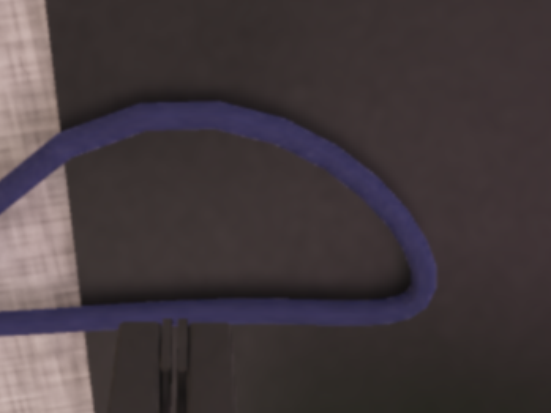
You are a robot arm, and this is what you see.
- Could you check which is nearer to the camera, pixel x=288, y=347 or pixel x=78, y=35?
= pixel x=78, y=35
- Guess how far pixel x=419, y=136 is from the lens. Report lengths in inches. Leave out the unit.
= 8.9
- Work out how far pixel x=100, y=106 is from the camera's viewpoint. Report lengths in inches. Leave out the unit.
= 8.4
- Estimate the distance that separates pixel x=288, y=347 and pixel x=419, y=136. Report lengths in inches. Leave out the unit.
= 2.5
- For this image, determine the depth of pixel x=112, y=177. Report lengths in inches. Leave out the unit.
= 8.7
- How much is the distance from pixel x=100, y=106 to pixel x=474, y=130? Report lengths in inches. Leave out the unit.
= 3.3
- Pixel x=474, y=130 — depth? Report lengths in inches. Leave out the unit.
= 8.9
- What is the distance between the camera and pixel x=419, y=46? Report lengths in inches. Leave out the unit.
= 8.5
